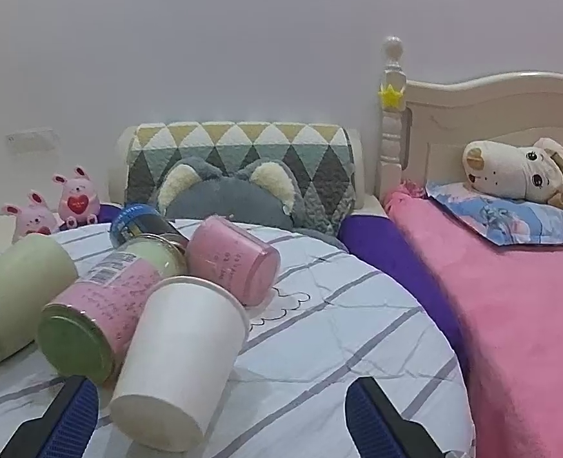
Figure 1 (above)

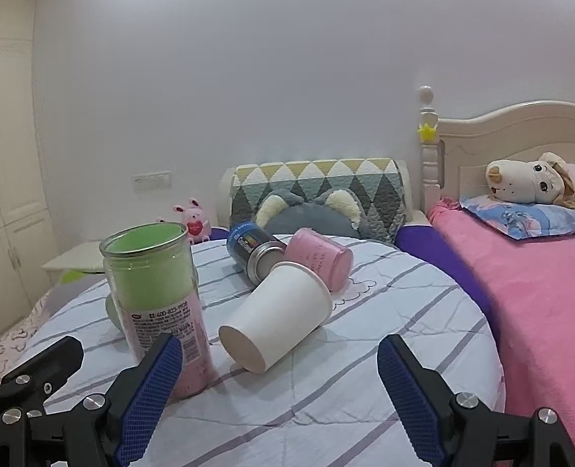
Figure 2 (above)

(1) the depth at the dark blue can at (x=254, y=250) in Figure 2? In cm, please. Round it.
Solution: 38cm.
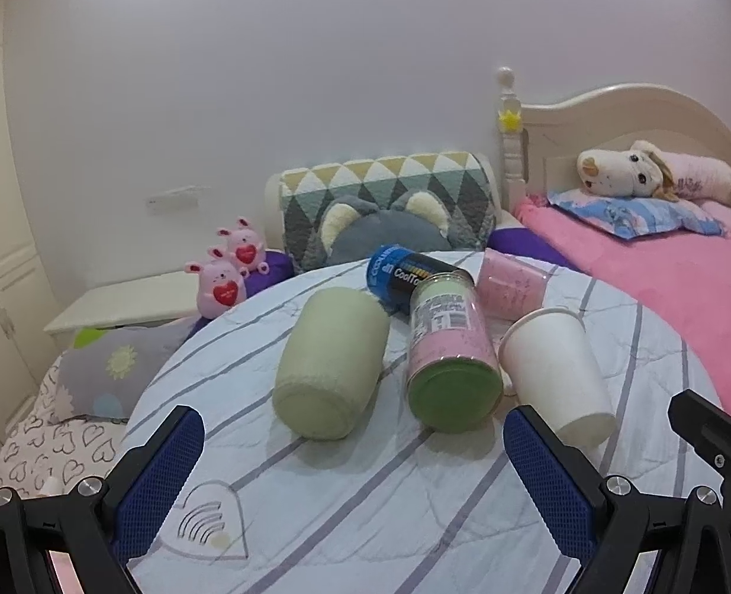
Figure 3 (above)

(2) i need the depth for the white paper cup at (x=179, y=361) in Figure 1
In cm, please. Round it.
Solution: Its depth is about 19cm.
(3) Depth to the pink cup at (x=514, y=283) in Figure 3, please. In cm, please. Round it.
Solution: That's 32cm.
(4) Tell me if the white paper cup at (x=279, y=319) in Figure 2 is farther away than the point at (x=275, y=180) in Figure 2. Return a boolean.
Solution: False
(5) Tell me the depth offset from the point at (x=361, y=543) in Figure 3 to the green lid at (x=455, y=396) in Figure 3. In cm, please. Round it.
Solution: That's about 6cm.
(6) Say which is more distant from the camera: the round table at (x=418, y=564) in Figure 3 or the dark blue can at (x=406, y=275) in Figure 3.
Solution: That would be the dark blue can.
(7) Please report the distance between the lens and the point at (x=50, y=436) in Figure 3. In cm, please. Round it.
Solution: Depth: 76cm.
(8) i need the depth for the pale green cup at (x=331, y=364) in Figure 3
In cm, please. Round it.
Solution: Looks like 24cm.
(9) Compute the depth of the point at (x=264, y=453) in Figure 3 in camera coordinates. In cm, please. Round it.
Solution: Depth: 23cm.
